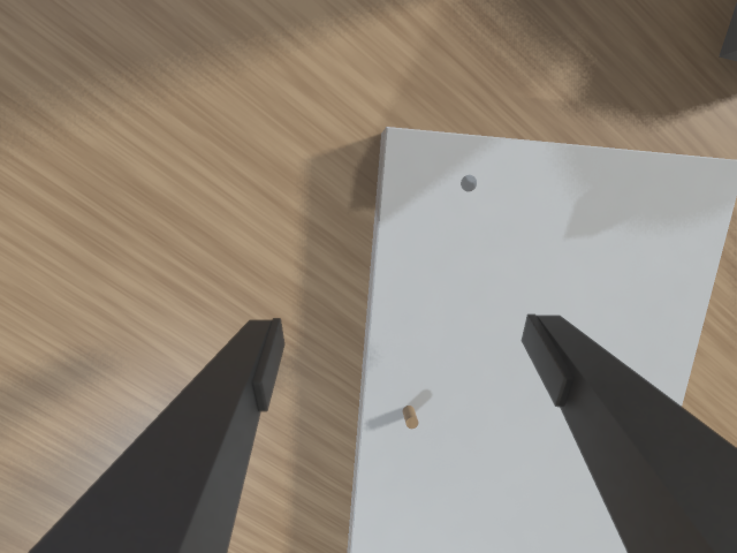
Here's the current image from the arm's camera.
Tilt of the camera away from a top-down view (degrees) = 13
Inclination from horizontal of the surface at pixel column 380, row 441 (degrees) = 0
